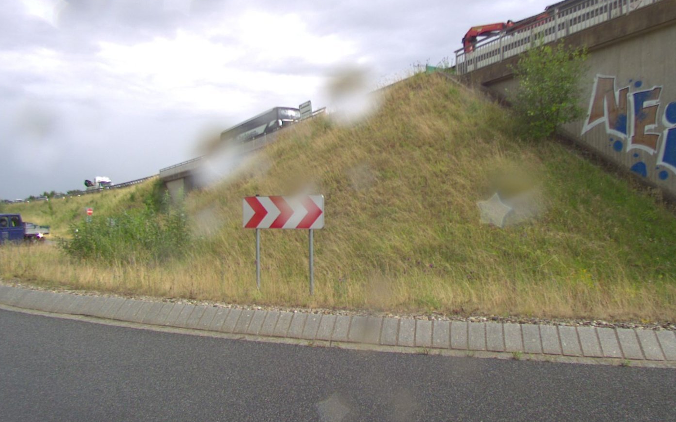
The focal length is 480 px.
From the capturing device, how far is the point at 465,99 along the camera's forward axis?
48.7 feet

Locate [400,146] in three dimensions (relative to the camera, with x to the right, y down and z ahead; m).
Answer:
(1.72, -1.71, 13.21)

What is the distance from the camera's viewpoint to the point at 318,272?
31.1 ft

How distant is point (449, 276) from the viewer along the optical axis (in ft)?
28.1

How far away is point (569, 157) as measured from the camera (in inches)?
470

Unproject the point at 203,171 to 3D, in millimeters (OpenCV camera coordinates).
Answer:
(-13013, -3728, 46499)

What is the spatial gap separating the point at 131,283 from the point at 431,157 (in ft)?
25.1

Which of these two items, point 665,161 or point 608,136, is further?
point 608,136

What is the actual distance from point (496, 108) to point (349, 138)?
4660 millimetres

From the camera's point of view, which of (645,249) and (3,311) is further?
(645,249)

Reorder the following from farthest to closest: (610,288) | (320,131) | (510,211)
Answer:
(320,131)
(510,211)
(610,288)

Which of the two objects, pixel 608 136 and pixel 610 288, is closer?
pixel 610 288

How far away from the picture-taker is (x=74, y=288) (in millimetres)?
8147

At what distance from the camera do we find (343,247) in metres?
10.0

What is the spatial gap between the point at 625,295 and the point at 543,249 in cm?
260

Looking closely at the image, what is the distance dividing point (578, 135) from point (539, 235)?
6260 millimetres

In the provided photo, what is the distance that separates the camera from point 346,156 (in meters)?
14.0

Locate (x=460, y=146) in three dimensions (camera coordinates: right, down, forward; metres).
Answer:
(3.22, -1.66, 12.72)

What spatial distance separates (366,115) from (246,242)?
306 inches

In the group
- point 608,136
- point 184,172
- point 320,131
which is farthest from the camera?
point 184,172

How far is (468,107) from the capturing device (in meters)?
14.4

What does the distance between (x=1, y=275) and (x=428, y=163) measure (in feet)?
33.7

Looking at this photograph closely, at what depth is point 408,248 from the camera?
9.54 metres
